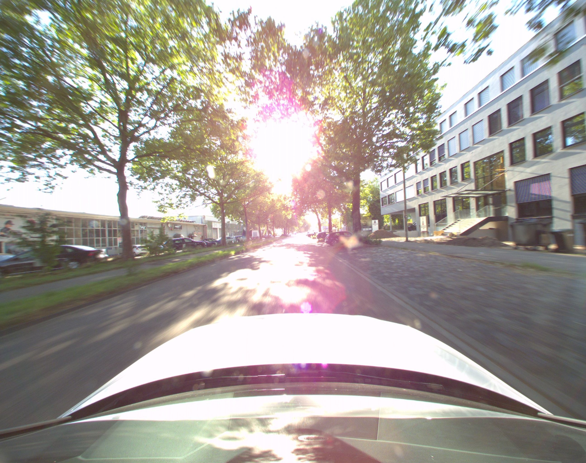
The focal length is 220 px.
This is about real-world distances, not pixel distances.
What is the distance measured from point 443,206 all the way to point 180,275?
3189 cm

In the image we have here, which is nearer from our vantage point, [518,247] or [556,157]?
[518,247]

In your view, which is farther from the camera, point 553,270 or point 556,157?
point 556,157

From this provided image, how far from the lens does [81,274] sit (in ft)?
29.9

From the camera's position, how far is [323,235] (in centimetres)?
4076

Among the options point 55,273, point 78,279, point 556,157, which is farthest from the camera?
point 556,157

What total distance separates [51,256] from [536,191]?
2985 centimetres

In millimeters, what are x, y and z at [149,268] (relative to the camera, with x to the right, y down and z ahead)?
(-6376, 1633, 9483)

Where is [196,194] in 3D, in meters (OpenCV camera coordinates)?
(-15.02, -5.19, 32.79)

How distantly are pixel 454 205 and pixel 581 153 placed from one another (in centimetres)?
1170

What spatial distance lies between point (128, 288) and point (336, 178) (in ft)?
43.5

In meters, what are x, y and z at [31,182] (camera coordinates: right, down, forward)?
(-14.69, -2.61, 12.11)

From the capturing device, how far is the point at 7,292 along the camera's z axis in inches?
258

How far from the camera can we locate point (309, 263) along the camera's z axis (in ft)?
33.3

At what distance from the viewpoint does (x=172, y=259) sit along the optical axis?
45.3 feet

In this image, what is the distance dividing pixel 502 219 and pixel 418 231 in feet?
44.4

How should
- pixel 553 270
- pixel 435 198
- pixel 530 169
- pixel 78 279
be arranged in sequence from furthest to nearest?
1. pixel 435 198
2. pixel 530 169
3. pixel 78 279
4. pixel 553 270

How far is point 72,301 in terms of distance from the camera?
5.29 meters

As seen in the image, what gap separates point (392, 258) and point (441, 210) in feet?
80.6

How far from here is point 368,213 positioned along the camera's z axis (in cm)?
7586

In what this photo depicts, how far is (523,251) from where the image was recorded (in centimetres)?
860

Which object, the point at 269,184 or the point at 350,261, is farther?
the point at 269,184

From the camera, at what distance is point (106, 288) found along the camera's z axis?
6329 millimetres
